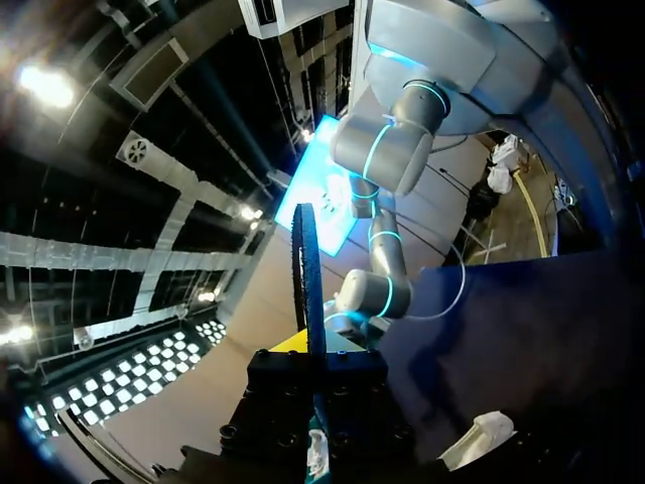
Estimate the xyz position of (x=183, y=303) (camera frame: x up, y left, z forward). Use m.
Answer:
(-1.946, 4.738, 6.126)

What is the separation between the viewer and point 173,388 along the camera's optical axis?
143.7 centimetres

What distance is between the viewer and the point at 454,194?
2.060m

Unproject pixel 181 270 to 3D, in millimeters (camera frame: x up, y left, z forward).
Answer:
(-718, 4171, 5423)

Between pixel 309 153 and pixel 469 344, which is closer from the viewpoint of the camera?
pixel 469 344

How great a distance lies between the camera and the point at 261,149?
19.540 ft

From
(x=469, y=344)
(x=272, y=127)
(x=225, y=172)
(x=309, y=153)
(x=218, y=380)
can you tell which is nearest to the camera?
(x=469, y=344)

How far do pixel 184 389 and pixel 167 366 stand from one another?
16.334 feet

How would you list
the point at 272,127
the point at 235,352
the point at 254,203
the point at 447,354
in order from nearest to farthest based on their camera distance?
the point at 447,354
the point at 235,352
the point at 272,127
the point at 254,203

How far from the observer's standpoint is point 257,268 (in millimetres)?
2367

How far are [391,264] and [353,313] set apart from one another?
0.537 feet

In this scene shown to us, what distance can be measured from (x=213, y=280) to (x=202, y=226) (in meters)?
2.626

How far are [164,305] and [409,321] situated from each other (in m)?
7.071

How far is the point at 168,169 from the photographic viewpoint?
356.8 cm

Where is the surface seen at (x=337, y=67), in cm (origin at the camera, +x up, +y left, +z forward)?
(673.4, -62.0, 586.9)

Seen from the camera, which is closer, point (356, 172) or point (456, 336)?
point (356, 172)

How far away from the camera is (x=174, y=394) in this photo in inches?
54.10

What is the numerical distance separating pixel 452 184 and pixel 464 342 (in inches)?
86.66

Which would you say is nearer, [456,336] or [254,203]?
[456,336]

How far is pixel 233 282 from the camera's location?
26.458ft

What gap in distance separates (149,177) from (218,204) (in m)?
2.439

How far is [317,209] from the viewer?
1.750 meters

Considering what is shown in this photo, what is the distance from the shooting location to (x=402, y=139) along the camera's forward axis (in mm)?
325
